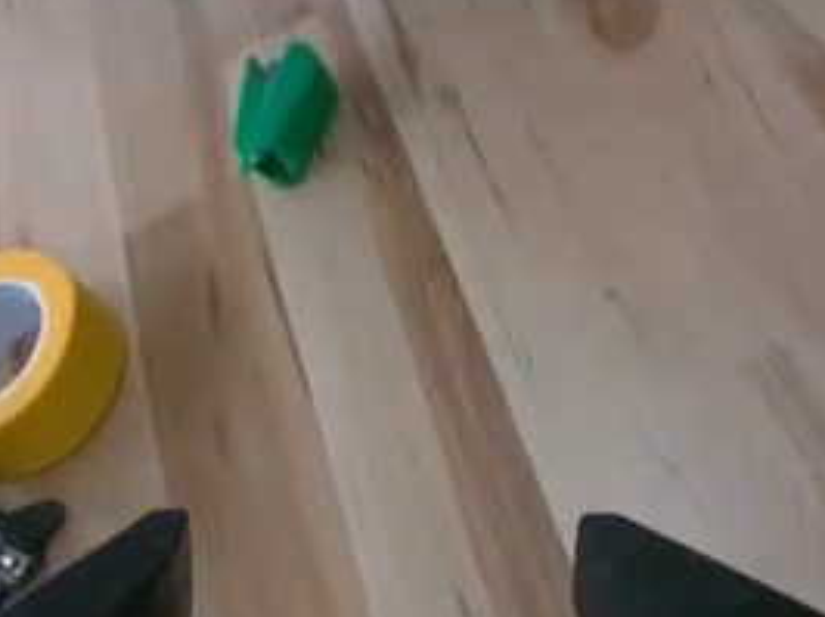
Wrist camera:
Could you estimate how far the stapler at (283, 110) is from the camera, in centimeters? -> I'd say 28.1 centimeters.
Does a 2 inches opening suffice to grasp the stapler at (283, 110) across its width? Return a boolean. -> true
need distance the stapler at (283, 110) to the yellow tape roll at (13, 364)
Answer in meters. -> That's roughly 0.102 meters.
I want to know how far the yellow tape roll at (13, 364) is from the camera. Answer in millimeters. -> Its depth is about 271 millimeters.
